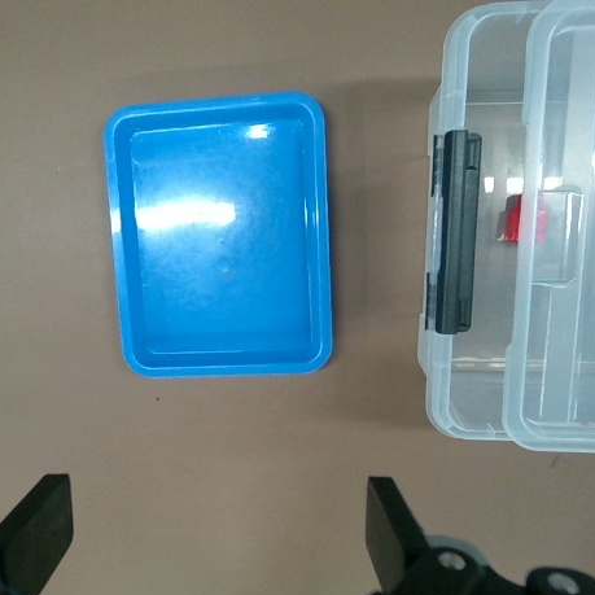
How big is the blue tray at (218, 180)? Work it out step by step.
Actual size ≈ 32.9 cm
Edges: (213, 100), (223, 373)
Apparent size = √((223 - 213)² + (373 - 100)²) = 273 px
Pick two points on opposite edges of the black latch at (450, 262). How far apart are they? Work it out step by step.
Actual size ≈ 17.6 cm
Edges: (447, 334), (458, 132)
Apparent size = √((458 - 447)² + (334 - 132)²) = 202 px
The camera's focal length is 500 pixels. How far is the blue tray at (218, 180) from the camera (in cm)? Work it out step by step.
Depth = focal length · actual size / apparent size = 500 · 32.9 / 273 = 60.3 cm
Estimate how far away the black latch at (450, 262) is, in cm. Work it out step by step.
Depth = focal length · actual size / apparent size = 500 · 17.6 / 202 = 43.6 cm
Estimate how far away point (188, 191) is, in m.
0.63
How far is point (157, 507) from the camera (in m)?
0.70
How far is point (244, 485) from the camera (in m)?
0.68
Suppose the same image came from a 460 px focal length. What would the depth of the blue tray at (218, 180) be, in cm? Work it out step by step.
Depth = focal length · actual size / apparent size = 460 · 32.9 / 273 = 55.4 cm
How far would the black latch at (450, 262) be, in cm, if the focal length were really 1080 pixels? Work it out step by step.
Depth = focal length · actual size / apparent size = 1080 · 17.6 / 202 = 94.1 cm
